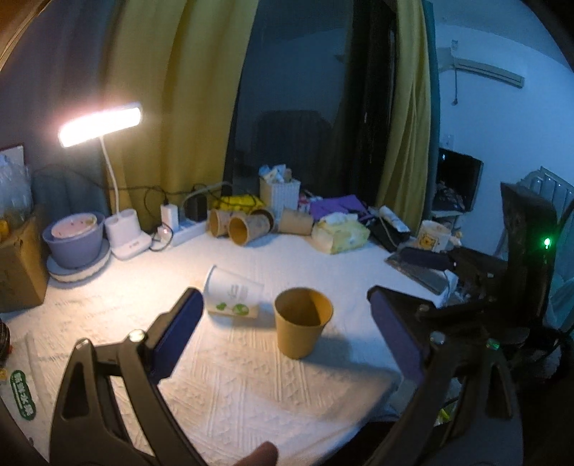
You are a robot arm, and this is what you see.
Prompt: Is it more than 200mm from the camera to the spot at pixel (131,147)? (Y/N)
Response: Y.

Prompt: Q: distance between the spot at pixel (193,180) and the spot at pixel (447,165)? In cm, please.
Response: 183.6cm.

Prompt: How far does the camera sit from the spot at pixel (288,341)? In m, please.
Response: 0.234m.

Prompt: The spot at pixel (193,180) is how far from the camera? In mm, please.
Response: 526mm.

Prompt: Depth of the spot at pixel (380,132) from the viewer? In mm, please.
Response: 1004mm.

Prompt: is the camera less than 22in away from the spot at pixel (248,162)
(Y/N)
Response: N.

